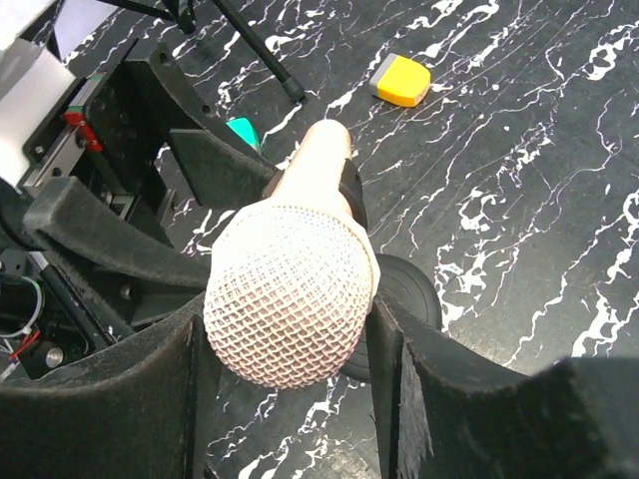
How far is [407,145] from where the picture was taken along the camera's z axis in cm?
43.1

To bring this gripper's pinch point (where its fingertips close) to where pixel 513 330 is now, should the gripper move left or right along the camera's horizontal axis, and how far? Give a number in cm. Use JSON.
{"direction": "right", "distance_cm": 16.6}

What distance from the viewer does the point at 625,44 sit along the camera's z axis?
41.1 cm

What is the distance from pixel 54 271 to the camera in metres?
0.486

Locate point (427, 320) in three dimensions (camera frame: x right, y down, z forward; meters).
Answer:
(0.092, 0.070, 0.369)

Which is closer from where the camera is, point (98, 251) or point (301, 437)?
point (98, 251)

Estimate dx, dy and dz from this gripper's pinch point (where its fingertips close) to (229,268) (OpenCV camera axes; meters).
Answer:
(-0.014, -0.012, -0.043)

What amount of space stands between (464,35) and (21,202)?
1.438 feet

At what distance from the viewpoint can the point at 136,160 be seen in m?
0.208

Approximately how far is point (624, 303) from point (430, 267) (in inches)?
5.98

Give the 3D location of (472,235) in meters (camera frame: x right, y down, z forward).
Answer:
(0.137, -0.004, 0.385)

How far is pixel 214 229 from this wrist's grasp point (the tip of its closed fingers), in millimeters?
321

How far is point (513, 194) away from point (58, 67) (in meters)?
0.354

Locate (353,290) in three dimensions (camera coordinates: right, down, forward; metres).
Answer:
(0.009, 0.013, 0.109)

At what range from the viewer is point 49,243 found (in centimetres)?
15.0

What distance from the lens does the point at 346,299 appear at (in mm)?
107

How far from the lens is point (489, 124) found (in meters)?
0.417

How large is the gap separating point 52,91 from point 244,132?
0.288m

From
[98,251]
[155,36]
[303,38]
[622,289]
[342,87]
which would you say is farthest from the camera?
[155,36]

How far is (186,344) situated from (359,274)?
45mm

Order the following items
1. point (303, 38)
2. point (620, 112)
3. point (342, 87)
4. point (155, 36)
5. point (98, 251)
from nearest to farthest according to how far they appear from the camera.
1. point (98, 251)
2. point (620, 112)
3. point (342, 87)
4. point (303, 38)
5. point (155, 36)

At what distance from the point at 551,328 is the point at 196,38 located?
52.0 cm

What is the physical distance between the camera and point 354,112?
0.459m

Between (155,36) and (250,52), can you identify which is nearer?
(250,52)

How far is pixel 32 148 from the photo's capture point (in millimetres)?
166

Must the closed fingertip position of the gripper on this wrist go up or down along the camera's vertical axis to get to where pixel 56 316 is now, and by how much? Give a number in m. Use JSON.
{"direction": "down", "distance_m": 0.063}
